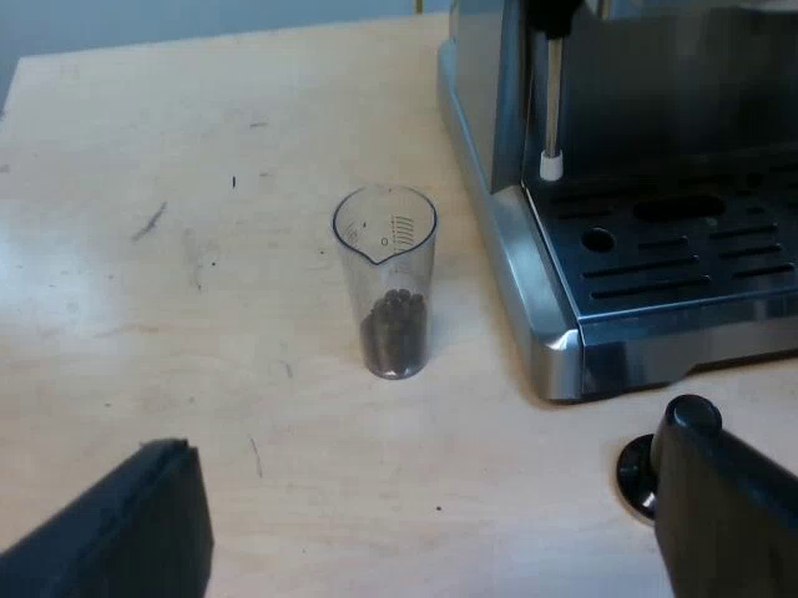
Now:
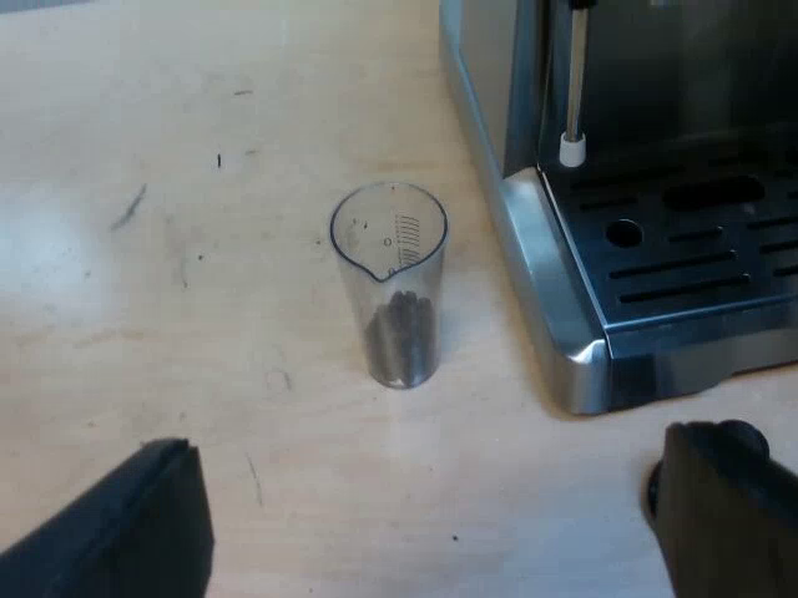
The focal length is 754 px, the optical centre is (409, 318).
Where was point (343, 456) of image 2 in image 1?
[339, 437]
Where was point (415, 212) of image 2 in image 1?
[409, 210]
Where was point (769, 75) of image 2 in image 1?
[728, 105]
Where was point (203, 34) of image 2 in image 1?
[224, 75]
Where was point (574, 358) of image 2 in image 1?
[550, 346]
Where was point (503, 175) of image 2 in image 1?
[490, 191]
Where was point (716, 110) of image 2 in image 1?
[681, 136]
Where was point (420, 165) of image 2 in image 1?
[417, 188]
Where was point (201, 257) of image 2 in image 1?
[214, 263]
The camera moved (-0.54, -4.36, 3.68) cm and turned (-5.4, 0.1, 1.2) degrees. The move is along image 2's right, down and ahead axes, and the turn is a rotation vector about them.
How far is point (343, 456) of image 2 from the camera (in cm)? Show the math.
Same point in image 1: (339, 437)
Lens distortion: small
With the camera's turn undone = (339, 437) rotated by (5.4, -0.1, -1.2) degrees = (340, 366)
Parallax in y = 366 - 456 = -90 px
Pixels from centre = 366 - 318 = 48 px
Depth = (focal length * move down - pixels from centre * move ahead) / parallax = (754 * (-4.36) - 48 * 3.68) / (-90) = (-3287.44 - 176.64) / (-90) = -3464.08 / (-90) = 38.5 cm
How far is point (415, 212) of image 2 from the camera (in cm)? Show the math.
Same point in image 1: (409, 210)
Lens distortion: small
With the camera's turn undone = (409, 210) rotated by (5.4, -0.1, -1.2) degrees = (405, 136)
Parallax in y = 136 - 212 = -76 px
Pixels from centre = 136 - 318 = -182 px
Depth = (focal length * move down - pixels from centre * move ahead) / parallax = (754 * (-4.36) - (-182) * 3.68) / (-76) = (-3287.44 - (-669.76)) / (-76) = -2617.68 / (-76) = 34.4 cm
